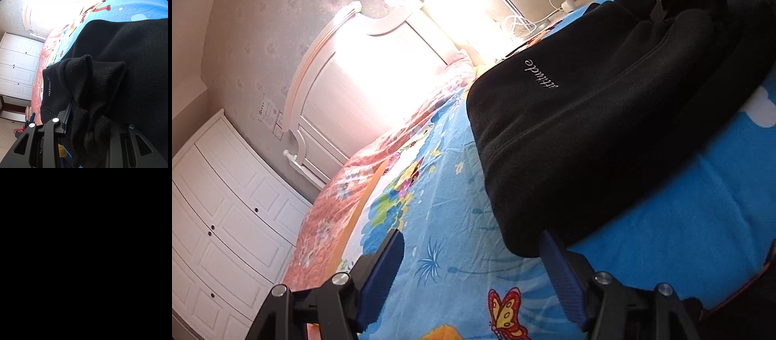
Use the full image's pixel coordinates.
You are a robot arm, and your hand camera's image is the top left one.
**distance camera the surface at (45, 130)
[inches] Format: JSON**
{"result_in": 2.4}

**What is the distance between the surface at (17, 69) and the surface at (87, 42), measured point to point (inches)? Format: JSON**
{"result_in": 91.3}

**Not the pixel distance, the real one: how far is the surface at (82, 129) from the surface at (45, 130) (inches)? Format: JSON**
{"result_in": 1.5}

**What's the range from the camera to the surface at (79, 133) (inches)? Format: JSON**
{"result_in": 2.9}

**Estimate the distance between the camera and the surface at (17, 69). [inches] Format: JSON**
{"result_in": 61.4}

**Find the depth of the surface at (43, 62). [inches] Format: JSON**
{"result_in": 42.5}

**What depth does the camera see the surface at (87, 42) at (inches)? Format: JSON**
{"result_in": 5.3}

